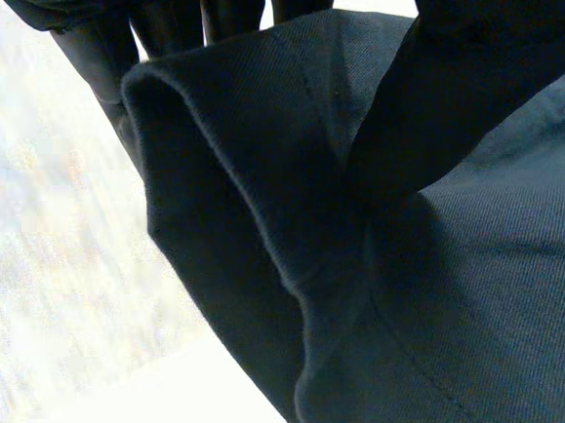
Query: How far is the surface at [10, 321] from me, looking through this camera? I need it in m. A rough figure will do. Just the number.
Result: 0.64
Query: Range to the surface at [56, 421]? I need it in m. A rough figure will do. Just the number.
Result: 0.67
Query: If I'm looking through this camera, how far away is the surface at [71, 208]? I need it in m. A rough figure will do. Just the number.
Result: 0.66
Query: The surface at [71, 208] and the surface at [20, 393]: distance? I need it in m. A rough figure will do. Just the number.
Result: 0.33
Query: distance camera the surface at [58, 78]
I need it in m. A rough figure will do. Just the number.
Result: 0.63
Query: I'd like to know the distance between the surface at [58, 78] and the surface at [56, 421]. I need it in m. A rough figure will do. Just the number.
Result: 0.59
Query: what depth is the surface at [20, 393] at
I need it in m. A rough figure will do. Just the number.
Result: 0.65
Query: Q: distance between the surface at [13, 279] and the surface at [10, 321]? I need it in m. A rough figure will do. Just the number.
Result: 0.07
